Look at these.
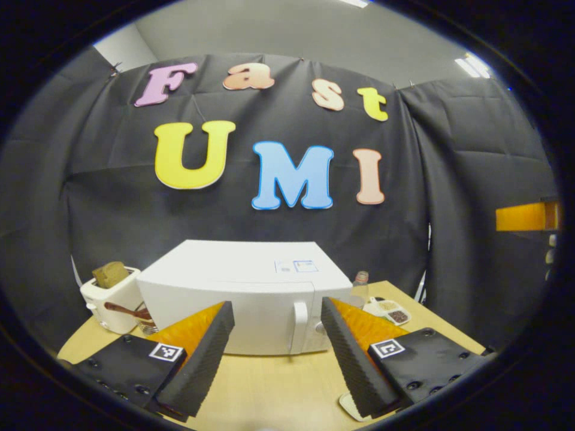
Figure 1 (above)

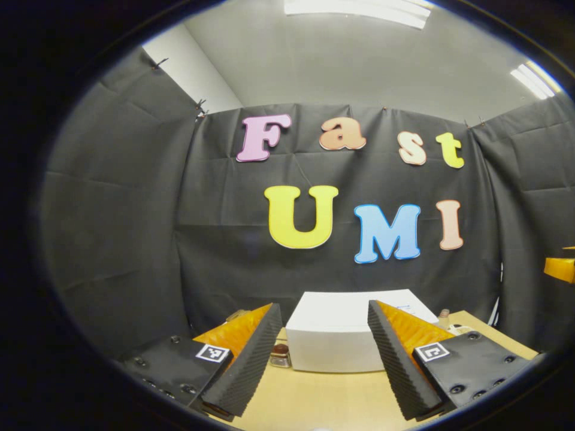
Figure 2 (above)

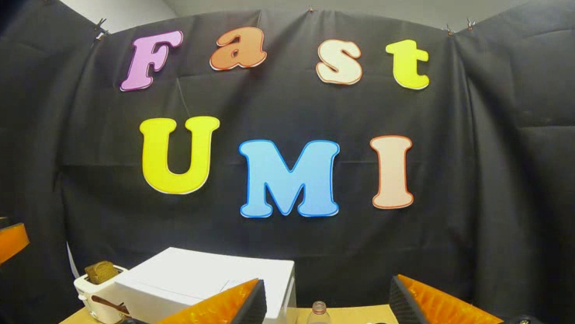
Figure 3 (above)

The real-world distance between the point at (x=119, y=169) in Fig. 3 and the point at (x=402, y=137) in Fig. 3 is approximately 111 cm.
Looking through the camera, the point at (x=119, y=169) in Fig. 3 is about 83 cm away.
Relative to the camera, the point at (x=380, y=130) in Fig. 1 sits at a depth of 91 cm.
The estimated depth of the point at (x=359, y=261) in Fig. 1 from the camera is 89 cm.
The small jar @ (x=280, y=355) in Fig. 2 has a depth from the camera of 48 cm.
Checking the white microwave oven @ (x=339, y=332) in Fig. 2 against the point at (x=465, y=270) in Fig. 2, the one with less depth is the white microwave oven @ (x=339, y=332) in Fig. 2.
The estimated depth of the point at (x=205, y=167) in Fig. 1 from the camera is 69 cm.
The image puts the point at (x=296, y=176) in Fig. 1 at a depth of 80 cm.
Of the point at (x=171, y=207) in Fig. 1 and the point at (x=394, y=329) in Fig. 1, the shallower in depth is the point at (x=394, y=329) in Fig. 1.
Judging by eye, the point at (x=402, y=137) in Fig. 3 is 84 cm from the camera.
